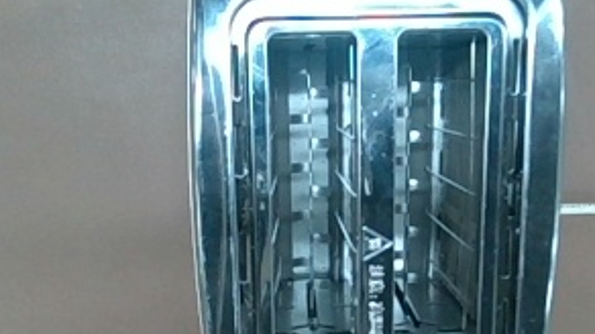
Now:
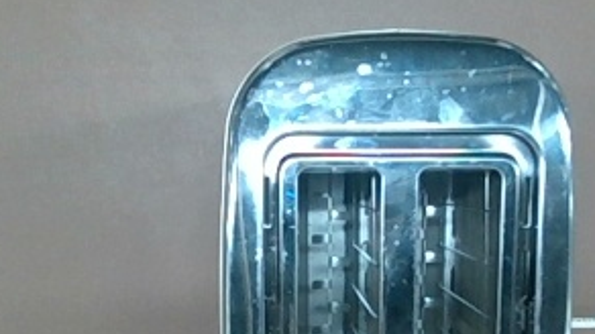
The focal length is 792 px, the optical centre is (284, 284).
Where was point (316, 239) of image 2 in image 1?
[295, 119]
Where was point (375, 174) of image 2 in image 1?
[352, 40]
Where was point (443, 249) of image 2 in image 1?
[431, 130]
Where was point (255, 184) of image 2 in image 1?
[222, 53]
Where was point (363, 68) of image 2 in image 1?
out of view
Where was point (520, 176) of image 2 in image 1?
[508, 38]
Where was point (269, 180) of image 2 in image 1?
[237, 48]
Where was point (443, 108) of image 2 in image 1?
out of view
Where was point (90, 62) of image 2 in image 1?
out of view
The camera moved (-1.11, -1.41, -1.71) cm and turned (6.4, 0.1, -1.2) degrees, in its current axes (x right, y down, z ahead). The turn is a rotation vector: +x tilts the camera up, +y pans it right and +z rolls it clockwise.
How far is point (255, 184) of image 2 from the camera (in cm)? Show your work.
Same point in image 1: (222, 53)
Lens distortion: small
Without the rotation = (222, 53) rotated by (-6.4, -0.1, 1.2) degrees = (226, 145)
Parallax in y = 145 - 184 = -39 px
Pixels from centre = 145 - 284 = -139 px
Depth = (focal length * move down - pixels from centre * move ahead) / parallax = (792 * (-1.41) - (-139) * (-1.71)) / (-39) = (-1116.72 - 237.69) / (-39) = -1354.41 / (-39) = 34.7 cm
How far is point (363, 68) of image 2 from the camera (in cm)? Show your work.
Same point in image 1: out of view, so can't triangulate
Depth by eye ≈ 33.1 cm
